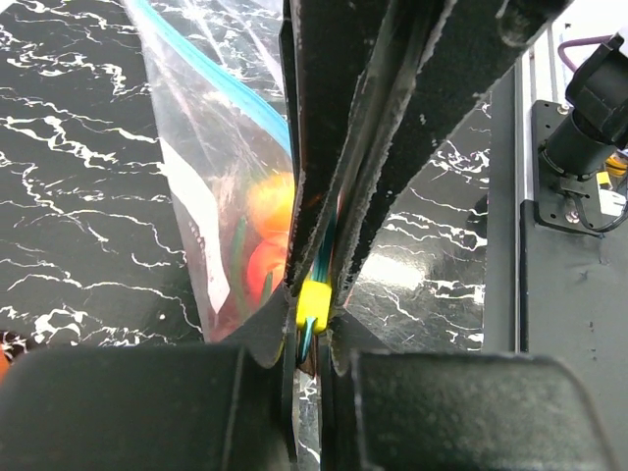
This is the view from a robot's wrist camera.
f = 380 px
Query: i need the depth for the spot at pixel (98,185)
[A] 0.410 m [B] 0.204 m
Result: A
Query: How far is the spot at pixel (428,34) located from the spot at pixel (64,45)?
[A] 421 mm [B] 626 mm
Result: B
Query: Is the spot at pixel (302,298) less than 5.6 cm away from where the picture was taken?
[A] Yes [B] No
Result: B
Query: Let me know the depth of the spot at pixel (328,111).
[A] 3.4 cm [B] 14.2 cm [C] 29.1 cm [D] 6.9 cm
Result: D
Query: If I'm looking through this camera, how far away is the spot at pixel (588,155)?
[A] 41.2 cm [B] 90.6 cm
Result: A
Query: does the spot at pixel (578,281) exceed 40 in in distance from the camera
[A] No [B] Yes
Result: A
